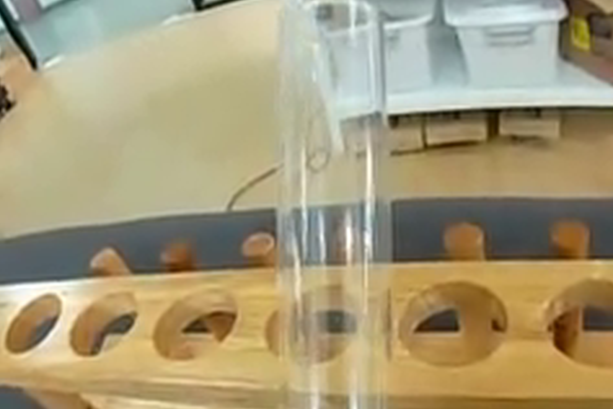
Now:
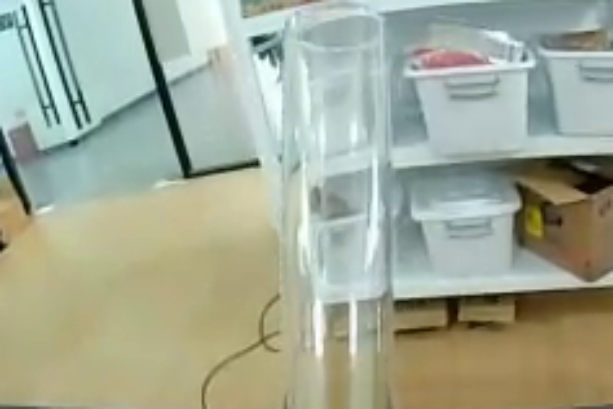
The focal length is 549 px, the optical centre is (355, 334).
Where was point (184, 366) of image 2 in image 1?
[210, 191]
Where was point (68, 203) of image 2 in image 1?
[76, 52]
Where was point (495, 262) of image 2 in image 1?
[538, 74]
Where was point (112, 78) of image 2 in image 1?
out of view
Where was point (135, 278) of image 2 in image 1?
[149, 113]
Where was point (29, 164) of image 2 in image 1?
[33, 22]
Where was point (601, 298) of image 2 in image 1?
out of view
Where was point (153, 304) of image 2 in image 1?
[170, 136]
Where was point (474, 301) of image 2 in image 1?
[516, 114]
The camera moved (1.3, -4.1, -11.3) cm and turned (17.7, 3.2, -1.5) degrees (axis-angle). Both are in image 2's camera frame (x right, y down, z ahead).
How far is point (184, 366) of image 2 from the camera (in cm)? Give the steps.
Same point in image 1: (210, 191)
Lens distortion: too large to triangulate
Depth by eye ~ 180.7 cm
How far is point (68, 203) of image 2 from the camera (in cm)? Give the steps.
Same point in image 1: (76, 52)
Lens distortion: too large to triangulate
Depth by eye ~ 366.4 cm
